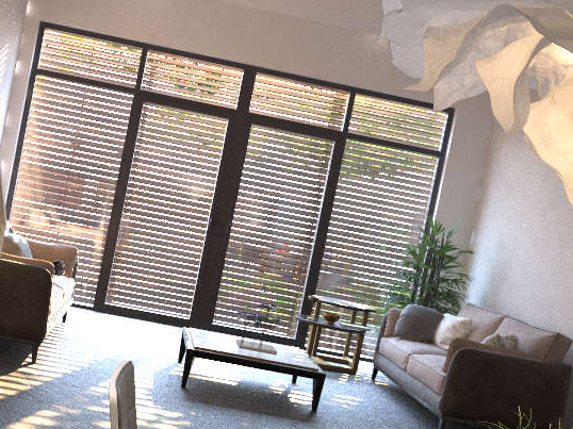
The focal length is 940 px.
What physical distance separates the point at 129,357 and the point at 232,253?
2.83m

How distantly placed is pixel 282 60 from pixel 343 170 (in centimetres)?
137

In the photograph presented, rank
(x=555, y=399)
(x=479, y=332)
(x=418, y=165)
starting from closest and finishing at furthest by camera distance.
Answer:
(x=555, y=399)
(x=479, y=332)
(x=418, y=165)

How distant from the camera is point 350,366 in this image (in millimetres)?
9688

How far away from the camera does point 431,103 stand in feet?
34.3

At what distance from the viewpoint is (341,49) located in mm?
10200

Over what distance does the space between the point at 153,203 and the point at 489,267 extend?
11.7ft

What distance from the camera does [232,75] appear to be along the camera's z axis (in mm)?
10226

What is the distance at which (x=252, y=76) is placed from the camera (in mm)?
10183

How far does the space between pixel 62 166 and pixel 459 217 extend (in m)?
4.33

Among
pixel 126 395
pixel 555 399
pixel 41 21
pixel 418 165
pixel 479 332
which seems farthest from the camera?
pixel 418 165

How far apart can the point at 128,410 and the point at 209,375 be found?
540cm

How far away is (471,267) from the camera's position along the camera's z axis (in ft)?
33.6

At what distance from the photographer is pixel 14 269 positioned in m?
6.50

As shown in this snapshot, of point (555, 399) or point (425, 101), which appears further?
point (425, 101)

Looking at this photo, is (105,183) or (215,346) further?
(105,183)

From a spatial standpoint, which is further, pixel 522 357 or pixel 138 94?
pixel 138 94

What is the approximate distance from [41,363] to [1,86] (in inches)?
141

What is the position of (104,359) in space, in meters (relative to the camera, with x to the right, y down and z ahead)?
(-1.43, 1.14, 7.30)

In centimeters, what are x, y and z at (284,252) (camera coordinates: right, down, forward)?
(-2, 42, 1034)

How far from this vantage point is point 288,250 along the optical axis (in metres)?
10.3

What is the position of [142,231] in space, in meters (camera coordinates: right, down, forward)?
(-1.56, 0.18, 10.12)

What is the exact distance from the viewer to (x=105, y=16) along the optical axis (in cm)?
986
